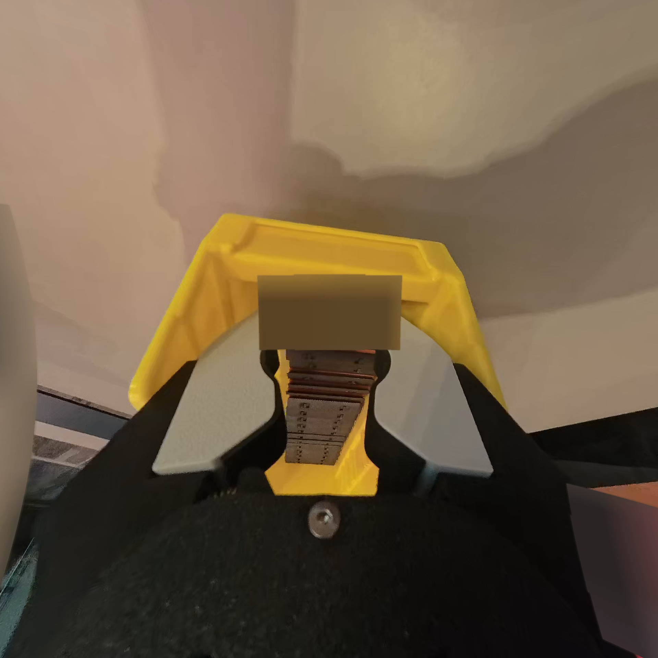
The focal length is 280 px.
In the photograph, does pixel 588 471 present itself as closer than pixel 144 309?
No

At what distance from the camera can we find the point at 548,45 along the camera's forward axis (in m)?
0.09

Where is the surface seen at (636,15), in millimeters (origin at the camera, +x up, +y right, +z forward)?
(101, 99, 89)

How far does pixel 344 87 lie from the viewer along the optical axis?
10.4 centimetres

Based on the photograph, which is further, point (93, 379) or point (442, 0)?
point (93, 379)

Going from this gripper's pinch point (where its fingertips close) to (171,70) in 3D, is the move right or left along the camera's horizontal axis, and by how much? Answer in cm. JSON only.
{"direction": "left", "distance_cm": 5.7}

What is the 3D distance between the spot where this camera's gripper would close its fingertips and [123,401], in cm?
28.7

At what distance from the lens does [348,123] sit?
11.2cm

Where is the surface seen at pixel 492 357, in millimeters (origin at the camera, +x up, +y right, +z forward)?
(-23, 135, 227)

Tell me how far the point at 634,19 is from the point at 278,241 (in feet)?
0.45

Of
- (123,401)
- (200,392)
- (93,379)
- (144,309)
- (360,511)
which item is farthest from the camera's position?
(123,401)

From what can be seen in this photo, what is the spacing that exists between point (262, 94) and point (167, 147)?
0.05 m

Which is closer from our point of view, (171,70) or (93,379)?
(171,70)

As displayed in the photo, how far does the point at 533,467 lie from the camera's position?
0.06 meters

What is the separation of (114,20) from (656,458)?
658 mm

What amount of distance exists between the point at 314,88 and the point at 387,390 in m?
0.11

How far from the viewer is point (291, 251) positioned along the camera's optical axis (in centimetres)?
10.4

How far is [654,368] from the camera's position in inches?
9.09

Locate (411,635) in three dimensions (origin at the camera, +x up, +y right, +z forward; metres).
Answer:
(-0.042, 0.011, 0.038)

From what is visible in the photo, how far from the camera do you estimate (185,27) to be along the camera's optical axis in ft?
0.31

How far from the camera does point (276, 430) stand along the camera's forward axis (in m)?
0.07

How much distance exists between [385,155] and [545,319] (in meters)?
0.16

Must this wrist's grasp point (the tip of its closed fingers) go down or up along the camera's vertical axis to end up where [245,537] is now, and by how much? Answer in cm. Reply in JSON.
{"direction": "down", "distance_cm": 4.4}

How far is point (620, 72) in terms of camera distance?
0.10 m

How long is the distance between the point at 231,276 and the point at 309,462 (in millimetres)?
265

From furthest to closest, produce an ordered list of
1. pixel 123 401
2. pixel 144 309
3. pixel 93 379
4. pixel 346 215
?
pixel 123 401, pixel 93 379, pixel 144 309, pixel 346 215

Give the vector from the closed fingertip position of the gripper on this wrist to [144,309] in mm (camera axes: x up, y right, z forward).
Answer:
(5, -130, 52)
